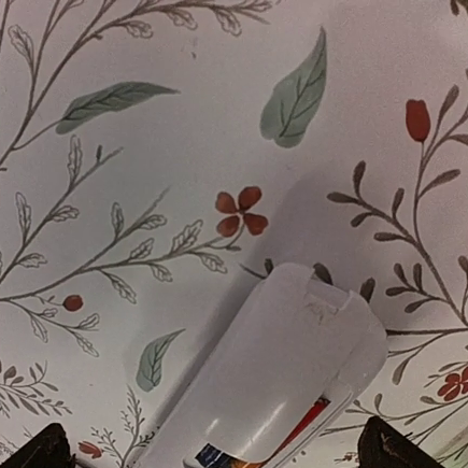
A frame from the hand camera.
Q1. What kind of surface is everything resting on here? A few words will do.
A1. A pale cloth-like surface with a floral print

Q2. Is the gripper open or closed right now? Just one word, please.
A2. Open

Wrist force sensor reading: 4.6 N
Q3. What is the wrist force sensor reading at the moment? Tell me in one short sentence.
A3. The wrist force sensor reads 4.6 N.

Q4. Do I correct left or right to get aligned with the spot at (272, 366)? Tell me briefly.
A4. From what I can see, right.

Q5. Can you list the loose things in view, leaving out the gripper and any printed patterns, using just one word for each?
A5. Container

